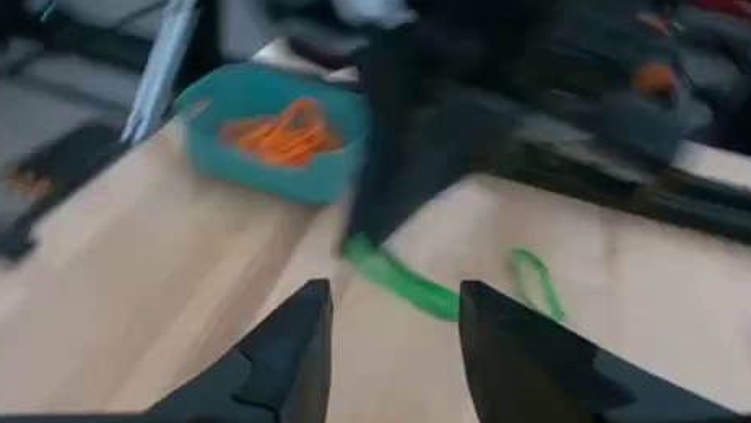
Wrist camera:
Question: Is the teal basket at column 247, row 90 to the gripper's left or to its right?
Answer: Left, judging by the image.

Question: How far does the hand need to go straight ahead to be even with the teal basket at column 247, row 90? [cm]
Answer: Roughly 40.8 cm ahead of the tips.

